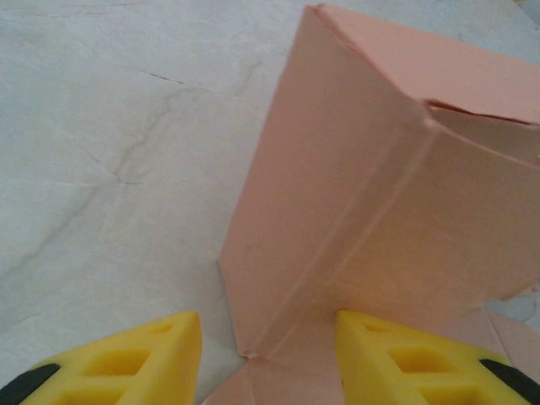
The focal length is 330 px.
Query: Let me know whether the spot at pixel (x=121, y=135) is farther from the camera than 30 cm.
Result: No
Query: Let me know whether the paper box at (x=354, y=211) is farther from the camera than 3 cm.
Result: Yes
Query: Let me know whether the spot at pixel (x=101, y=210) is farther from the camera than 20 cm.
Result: No
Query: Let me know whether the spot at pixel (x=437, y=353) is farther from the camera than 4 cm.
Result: Yes
